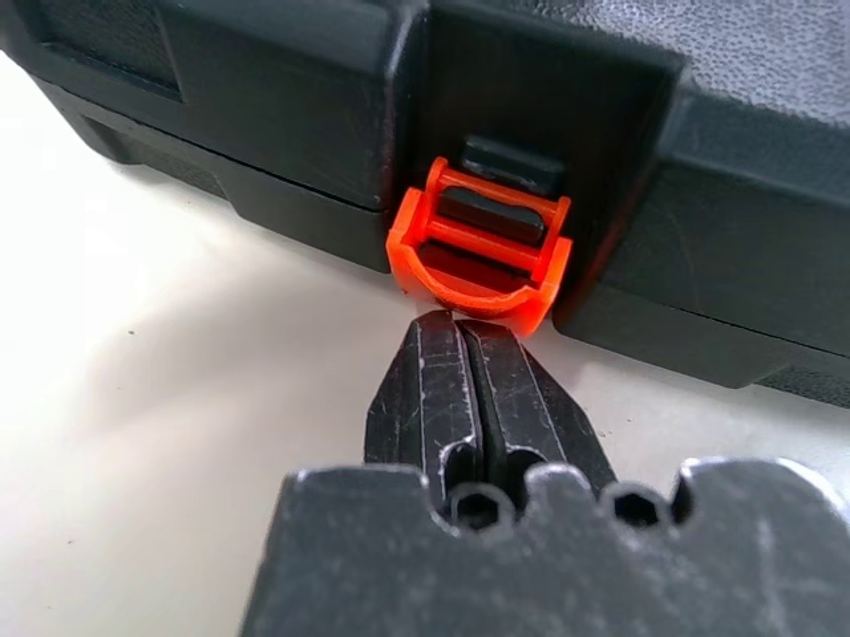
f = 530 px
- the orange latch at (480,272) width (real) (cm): 2.9
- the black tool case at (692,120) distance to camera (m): 0.064
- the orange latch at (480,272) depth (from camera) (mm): 91
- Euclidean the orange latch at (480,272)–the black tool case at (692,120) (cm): 3.9
